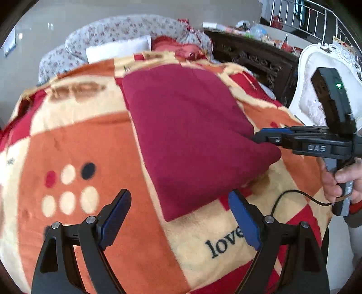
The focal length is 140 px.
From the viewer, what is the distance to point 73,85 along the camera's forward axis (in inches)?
11.06

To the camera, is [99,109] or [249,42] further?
[249,42]

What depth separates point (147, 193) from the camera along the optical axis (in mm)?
176

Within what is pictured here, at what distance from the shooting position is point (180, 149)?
15.9cm

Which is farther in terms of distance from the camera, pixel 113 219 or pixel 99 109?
pixel 99 109

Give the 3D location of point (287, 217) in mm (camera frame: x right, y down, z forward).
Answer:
(171, 103, 154)

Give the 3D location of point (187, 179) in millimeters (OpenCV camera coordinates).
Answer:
(7, 29, 144)

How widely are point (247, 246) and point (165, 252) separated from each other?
102 mm

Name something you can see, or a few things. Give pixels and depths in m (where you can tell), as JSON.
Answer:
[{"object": "flowered quilt", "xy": [127, 28]}, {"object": "dark carved cabinet", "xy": [248, 53], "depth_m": 0.812}, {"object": "white pillow", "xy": [117, 48], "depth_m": 0.574}, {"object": "garment", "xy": [192, 135]}, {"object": "blanket", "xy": [95, 140], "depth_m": 0.217}, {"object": "white chair", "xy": [307, 75]}]

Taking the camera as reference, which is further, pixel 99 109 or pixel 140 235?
pixel 99 109

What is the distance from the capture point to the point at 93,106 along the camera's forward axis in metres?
0.236

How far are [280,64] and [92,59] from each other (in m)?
1.217

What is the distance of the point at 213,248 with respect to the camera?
132 millimetres

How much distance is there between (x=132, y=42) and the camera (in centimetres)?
60.4

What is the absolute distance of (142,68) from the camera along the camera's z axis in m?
0.425

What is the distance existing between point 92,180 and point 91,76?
0.386m

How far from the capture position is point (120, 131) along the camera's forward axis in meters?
0.235

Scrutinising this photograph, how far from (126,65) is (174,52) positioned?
1.481 feet
